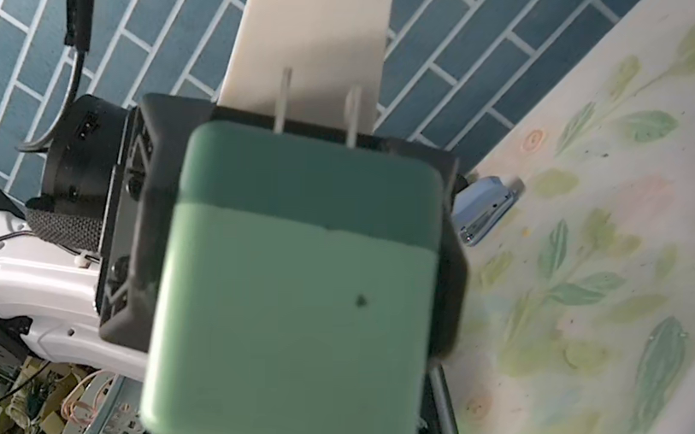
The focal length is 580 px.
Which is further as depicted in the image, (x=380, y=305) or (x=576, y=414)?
(x=576, y=414)

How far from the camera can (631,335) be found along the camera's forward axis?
1.336ft

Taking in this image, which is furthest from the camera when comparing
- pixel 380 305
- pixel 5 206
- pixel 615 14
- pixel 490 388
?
pixel 615 14

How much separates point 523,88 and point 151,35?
1.279 ft

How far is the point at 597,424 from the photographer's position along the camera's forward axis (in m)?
0.391

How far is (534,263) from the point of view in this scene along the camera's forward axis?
507mm

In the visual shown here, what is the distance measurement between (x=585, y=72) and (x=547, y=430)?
31.6 centimetres

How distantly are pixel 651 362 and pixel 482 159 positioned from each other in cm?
29.9

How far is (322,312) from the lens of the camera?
0.288ft

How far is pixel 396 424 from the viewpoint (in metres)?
0.090

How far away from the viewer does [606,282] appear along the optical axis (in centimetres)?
44.2

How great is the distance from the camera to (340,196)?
9.1 centimetres

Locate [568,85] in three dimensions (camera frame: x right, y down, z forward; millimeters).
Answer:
(190, -111, 599)

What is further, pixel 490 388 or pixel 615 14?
pixel 615 14

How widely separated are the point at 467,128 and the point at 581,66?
0.398 ft

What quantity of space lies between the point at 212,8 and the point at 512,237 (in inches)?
13.75

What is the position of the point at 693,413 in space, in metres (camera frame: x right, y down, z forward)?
(0.168, 0.094, 0.344)

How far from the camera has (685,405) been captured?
347 millimetres

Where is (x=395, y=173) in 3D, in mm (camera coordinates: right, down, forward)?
(6, -6, 95)

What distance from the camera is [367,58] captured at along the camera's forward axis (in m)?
0.147

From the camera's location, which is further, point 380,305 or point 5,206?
point 5,206

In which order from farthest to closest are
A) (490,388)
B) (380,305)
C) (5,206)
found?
1. (490,388)
2. (5,206)
3. (380,305)

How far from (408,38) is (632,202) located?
26.3 cm
